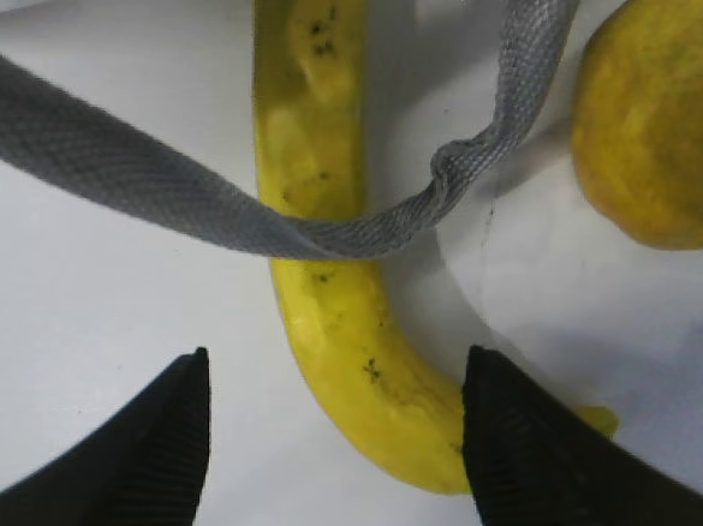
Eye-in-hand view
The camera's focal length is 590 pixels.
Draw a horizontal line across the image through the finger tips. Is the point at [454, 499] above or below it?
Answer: In the image, the point at [454, 499] is below the finger tips.
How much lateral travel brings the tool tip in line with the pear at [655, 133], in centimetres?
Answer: Estimate: 8.0 centimetres right.
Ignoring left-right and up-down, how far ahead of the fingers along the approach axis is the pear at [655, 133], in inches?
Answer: 1.8 inches more.
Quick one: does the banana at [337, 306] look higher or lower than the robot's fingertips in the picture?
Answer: The banana at [337, 306] is higher in the picture.
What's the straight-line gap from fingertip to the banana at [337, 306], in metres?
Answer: Estimated at 0.050 metres.
